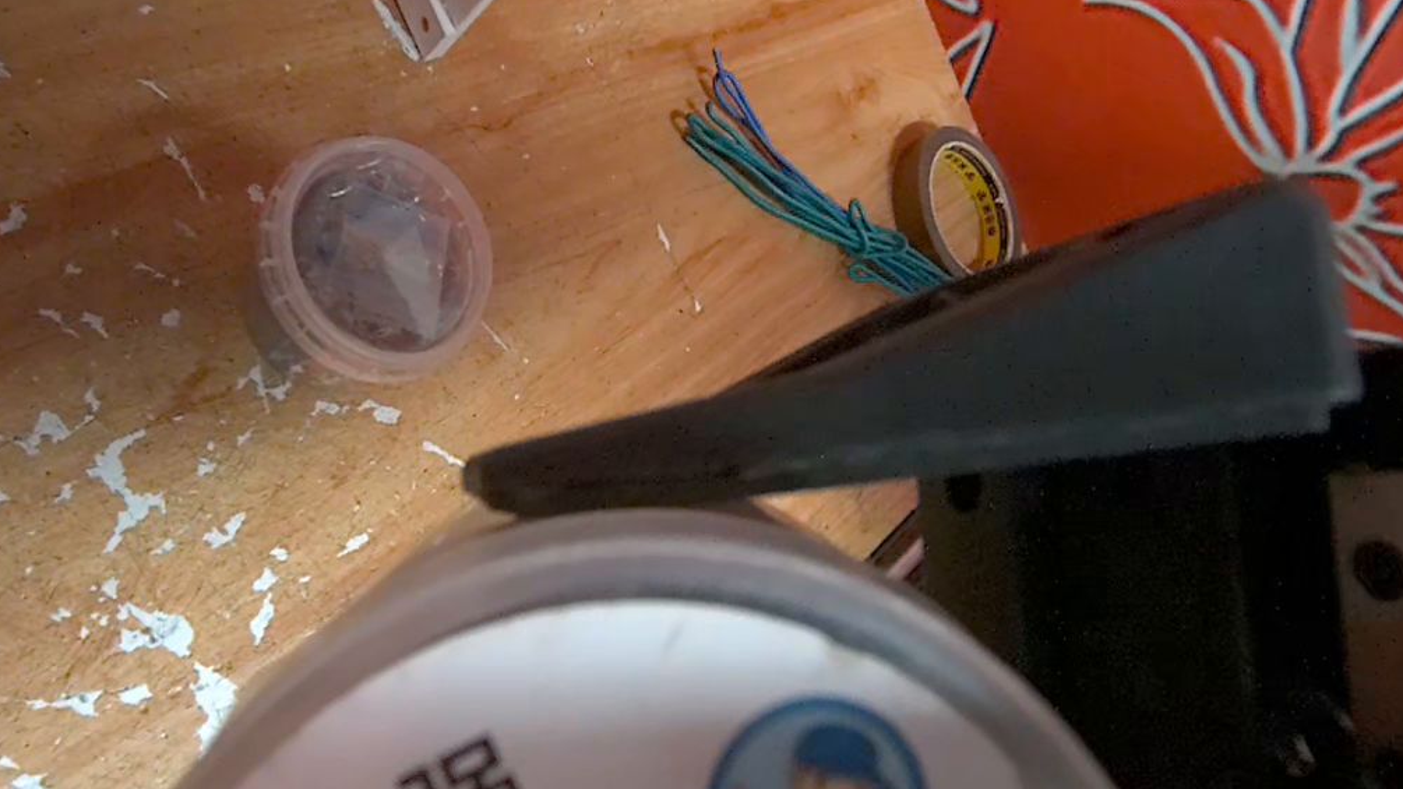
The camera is 32.0 centimeters above the work surface.
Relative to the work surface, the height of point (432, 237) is 6.3 centimeters.
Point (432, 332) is 6.4 centimeters above the work surface.
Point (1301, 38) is 16.2 centimeters above the work surface.
